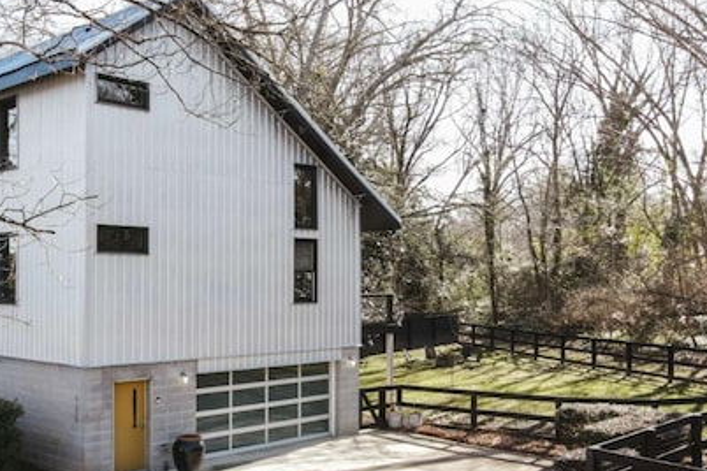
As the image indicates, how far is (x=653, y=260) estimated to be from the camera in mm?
28886

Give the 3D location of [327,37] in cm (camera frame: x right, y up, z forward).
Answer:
(-84, 633, 2633)

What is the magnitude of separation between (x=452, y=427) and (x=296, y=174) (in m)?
6.68

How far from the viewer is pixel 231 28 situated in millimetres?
8893

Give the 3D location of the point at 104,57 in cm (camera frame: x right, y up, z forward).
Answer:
(-440, 315, 1421)

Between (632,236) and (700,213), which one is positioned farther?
(632,236)

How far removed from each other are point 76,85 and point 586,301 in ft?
69.9

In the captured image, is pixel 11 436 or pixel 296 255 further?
pixel 296 255

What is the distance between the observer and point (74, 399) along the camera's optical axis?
13718 mm

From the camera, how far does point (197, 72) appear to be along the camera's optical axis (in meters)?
15.7

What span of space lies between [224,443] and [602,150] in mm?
25289

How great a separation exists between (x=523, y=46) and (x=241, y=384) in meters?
24.5

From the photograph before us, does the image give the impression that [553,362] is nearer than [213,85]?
No

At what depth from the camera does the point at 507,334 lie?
31277 millimetres

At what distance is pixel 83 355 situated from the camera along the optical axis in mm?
13432

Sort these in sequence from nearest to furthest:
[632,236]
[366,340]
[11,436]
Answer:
[11,436]
[366,340]
[632,236]

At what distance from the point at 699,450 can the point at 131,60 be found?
11223 mm

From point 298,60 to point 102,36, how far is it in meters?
13.2

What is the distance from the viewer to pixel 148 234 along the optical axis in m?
14.4

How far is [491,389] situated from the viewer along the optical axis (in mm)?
22557

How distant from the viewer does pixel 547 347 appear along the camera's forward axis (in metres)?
26.8

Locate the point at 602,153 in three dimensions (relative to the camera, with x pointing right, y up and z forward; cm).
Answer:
(1066, 349, 3600)

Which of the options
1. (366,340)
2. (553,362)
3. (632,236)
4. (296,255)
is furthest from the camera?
(632,236)
